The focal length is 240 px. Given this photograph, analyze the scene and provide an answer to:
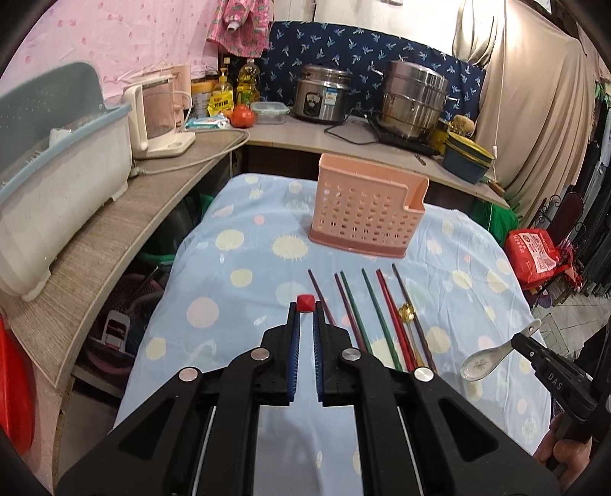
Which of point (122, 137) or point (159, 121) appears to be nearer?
point (122, 137)

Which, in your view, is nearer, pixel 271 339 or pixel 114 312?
pixel 271 339

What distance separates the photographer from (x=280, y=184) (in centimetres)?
51.2

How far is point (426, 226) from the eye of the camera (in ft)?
1.599

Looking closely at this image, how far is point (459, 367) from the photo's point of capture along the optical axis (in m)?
0.260

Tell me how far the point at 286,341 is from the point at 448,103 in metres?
1.366

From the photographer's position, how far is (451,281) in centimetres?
38.3

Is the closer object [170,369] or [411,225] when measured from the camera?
[170,369]

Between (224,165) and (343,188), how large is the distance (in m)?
0.547

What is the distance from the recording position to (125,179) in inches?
14.27

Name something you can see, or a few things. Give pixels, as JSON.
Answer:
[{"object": "ceramic spoon", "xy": [493, 357]}]

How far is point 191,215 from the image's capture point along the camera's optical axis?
69.2 cm

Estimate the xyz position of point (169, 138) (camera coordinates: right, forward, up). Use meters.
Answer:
(-0.364, 0.501, 0.292)

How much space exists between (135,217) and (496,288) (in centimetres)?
71.5

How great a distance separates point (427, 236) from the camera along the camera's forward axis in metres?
0.475

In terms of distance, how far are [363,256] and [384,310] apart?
111 mm

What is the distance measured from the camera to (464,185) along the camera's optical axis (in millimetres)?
720

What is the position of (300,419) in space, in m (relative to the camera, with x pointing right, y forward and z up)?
(-0.006, 0.210, -0.191)
